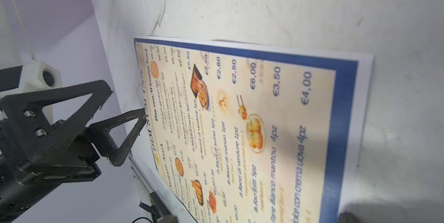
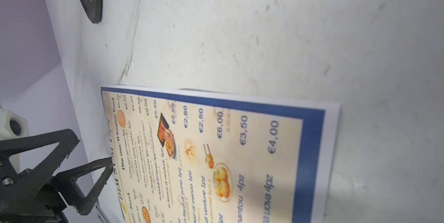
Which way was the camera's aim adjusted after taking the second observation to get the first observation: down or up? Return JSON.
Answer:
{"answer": "down"}
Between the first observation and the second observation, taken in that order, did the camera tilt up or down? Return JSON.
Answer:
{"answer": "up"}
